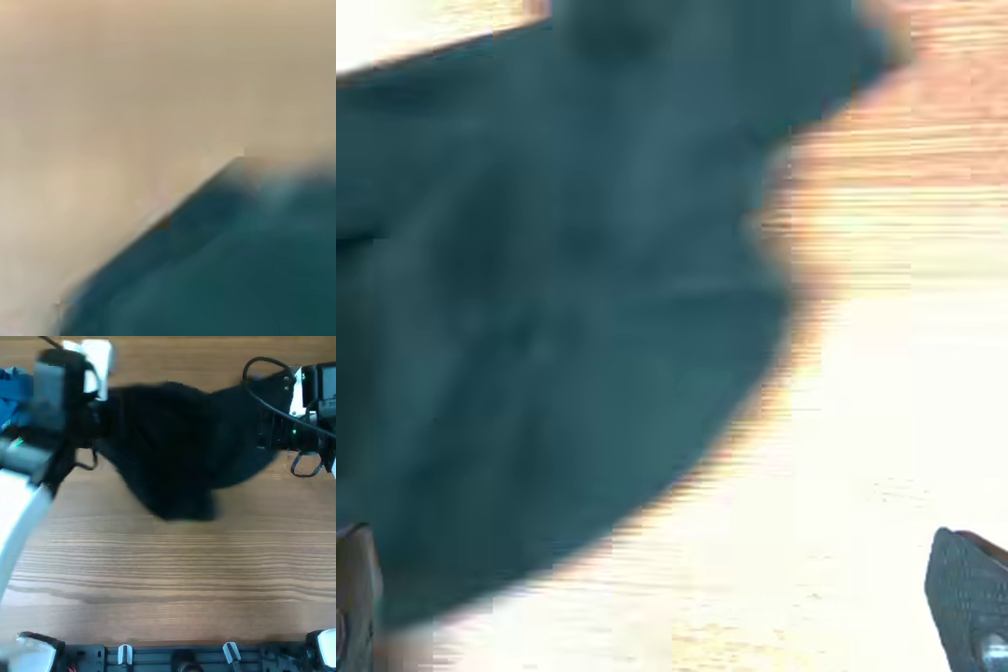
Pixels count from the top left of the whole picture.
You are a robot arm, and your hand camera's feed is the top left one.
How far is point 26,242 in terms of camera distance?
0.437m

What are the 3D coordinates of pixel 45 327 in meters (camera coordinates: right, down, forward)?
(-0.063, 0.085, 0.413)

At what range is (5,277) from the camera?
0.426 meters

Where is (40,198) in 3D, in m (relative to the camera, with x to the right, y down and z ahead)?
(-0.070, 0.018, 0.451)

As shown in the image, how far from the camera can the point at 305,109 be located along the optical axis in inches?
19.68

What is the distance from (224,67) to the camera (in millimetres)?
511

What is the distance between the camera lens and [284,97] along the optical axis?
502mm

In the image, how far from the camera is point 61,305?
0.421 metres

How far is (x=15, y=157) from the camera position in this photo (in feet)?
1.519

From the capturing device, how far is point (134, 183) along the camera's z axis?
46.1cm

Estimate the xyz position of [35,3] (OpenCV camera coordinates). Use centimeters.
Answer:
(-8.3, -10.7, 52.0)

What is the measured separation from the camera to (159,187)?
461 mm
